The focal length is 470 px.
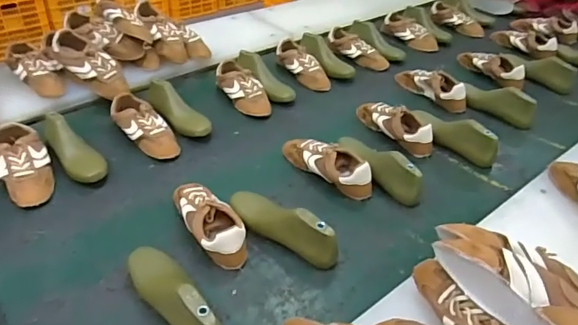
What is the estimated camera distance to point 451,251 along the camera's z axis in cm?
62.8

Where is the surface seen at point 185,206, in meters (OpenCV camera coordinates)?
(-0.187, 0.079, 0.852)

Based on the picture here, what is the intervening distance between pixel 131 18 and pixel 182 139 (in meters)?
0.411

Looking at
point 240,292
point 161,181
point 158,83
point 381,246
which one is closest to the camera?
point 240,292

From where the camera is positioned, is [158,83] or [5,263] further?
[158,83]

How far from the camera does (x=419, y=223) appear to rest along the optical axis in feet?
2.981

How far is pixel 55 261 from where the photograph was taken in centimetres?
80.4

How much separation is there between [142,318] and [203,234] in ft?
0.535

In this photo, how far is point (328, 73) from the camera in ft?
4.491

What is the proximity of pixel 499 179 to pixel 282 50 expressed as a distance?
698 mm

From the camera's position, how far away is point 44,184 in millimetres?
909

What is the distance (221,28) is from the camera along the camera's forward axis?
4.876ft

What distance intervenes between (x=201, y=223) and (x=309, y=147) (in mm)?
311

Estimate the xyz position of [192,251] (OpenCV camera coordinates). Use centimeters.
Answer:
(-16.8, 15.5, 81.7)

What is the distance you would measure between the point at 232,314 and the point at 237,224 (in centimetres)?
15.4

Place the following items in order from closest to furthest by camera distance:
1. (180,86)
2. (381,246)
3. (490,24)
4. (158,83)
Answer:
(381,246), (158,83), (180,86), (490,24)

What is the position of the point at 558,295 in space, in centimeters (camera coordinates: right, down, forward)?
(30.6, 15.0, 53.5)

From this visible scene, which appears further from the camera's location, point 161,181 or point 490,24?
point 490,24

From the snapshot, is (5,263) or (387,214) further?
(387,214)

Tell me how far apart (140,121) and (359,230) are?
0.540 metres

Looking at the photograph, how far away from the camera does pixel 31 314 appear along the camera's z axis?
2.343 ft

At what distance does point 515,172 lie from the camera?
1.063 meters

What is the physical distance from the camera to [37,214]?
886mm
